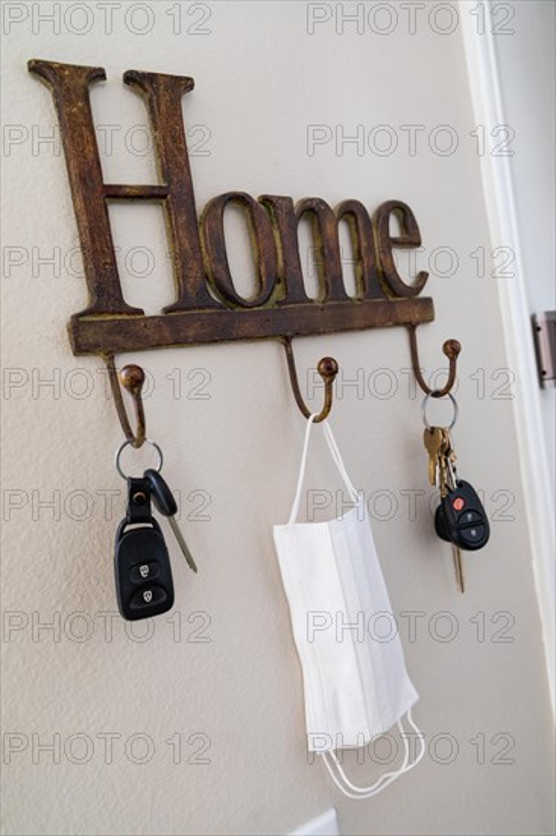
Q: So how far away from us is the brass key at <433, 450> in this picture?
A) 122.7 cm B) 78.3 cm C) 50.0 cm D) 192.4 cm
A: B)
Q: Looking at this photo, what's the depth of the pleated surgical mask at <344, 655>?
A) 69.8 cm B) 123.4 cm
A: A)
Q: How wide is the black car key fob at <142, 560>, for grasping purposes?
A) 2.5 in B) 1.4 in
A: B)
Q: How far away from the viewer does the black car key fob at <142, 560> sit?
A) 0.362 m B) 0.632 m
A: B)
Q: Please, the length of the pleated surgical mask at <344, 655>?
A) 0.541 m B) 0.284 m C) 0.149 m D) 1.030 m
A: B)
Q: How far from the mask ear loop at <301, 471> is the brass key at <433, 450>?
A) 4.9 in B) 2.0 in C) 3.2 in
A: A)
